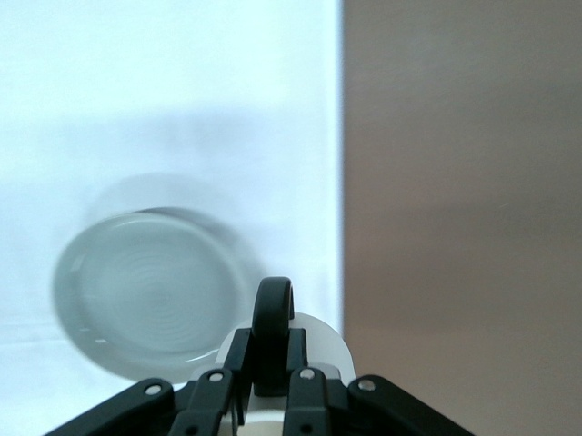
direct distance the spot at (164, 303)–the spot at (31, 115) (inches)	7.9
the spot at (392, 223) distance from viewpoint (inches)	12.8
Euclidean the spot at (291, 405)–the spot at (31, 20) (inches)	13.1
